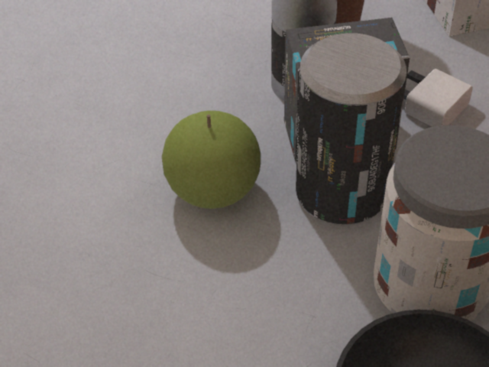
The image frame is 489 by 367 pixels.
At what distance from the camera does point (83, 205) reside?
2.121 feet

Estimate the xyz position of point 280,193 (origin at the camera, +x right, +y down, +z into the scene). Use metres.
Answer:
(0.026, 0.007, 0.651)

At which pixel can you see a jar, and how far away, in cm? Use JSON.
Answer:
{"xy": [436, 224], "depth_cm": 49.7}

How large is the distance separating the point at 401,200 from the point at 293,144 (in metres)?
0.169

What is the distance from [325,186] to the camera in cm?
60.0

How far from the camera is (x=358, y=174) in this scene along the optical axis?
587mm

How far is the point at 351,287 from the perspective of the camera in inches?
23.39

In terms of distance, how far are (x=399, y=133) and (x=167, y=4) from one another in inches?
9.82

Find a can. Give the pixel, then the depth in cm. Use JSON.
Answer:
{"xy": [348, 126], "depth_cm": 55.4}

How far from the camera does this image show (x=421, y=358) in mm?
548

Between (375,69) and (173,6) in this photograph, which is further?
(173,6)

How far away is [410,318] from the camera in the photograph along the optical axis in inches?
21.36

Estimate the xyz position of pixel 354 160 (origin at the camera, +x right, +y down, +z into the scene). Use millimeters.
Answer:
(70, -14, 577)

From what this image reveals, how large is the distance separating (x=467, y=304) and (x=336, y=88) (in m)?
0.154

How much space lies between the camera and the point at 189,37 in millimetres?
771

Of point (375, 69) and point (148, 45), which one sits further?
point (148, 45)

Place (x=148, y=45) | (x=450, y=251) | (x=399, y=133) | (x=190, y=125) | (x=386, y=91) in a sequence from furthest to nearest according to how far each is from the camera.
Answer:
(x=148, y=45), (x=399, y=133), (x=190, y=125), (x=386, y=91), (x=450, y=251)

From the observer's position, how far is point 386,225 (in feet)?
1.758

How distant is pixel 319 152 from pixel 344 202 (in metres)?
0.046
